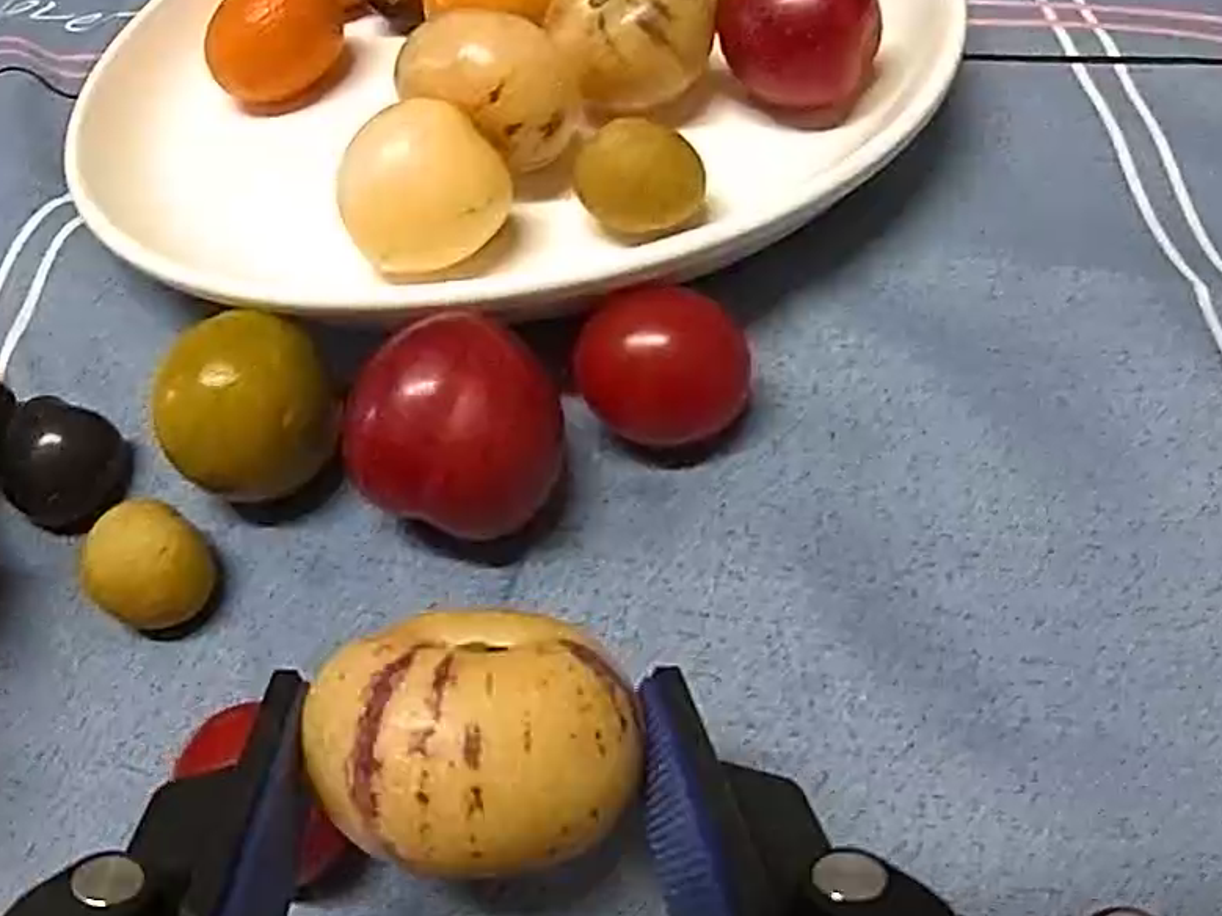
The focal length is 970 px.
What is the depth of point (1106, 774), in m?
0.13
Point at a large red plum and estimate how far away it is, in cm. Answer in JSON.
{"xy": [454, 425], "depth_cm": 15.2}
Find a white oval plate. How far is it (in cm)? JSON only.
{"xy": [184, 214], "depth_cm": 24.7}
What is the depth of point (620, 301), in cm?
17.4
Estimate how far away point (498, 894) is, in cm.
13.9
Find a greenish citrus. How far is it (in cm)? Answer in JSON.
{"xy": [242, 405], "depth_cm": 17.5}
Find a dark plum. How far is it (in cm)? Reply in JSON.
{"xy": [61, 460], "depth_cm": 19.7}
